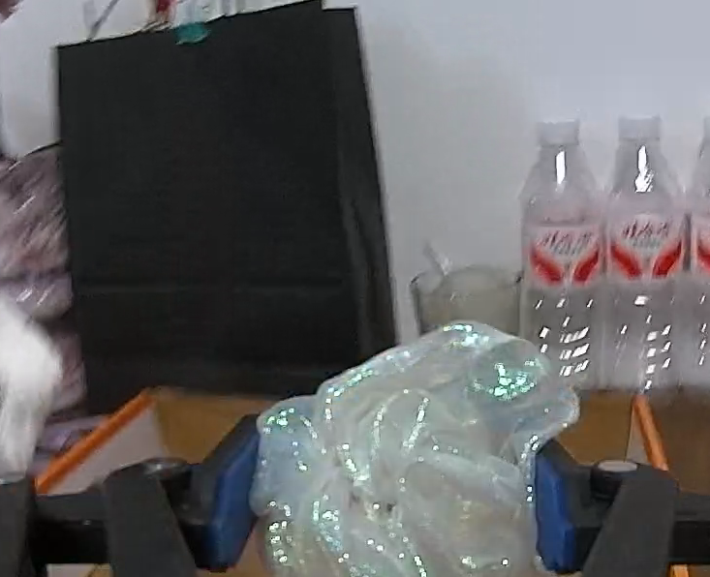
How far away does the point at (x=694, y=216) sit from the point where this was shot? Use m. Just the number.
0.489
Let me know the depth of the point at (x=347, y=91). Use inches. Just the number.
19.7
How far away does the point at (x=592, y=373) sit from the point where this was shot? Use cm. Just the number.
55.2
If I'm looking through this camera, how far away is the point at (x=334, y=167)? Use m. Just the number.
0.485
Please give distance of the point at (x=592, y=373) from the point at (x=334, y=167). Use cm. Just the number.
26.2
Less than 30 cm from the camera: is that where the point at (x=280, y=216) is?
no
